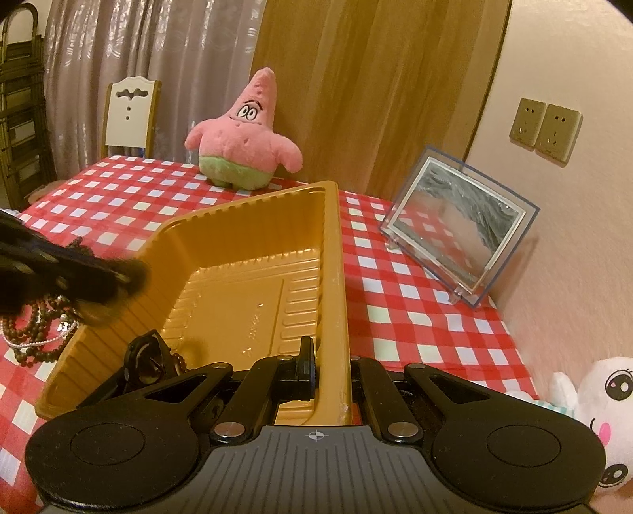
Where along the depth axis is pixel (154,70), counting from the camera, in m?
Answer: Estimated at 1.084 meters.
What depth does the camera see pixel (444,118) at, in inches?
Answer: Maybe 20.7 inches.
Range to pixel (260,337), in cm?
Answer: It's 21.0 centimeters away.
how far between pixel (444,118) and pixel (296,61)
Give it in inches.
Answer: About 13.0 inches.
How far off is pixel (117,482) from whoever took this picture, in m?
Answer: Approximately 0.033 meters.
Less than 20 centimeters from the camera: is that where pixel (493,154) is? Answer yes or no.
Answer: No.
